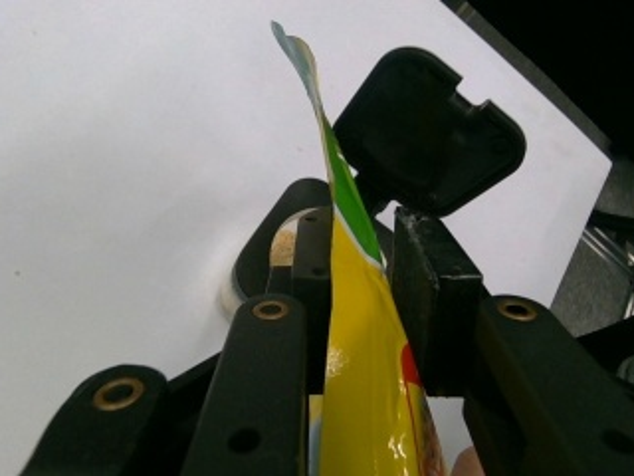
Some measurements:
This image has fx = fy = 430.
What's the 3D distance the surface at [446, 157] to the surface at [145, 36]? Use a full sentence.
A string stretched from the surface at [446, 157] to the surface at [145, 36] would measure 237 millimetres.
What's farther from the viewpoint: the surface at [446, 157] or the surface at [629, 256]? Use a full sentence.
Seen from the camera, of the surface at [446, 157] and the surface at [629, 256] the further one is the surface at [629, 256].
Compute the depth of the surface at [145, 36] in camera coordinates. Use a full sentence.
The surface at [145, 36] is at a depth of 304 millimetres.
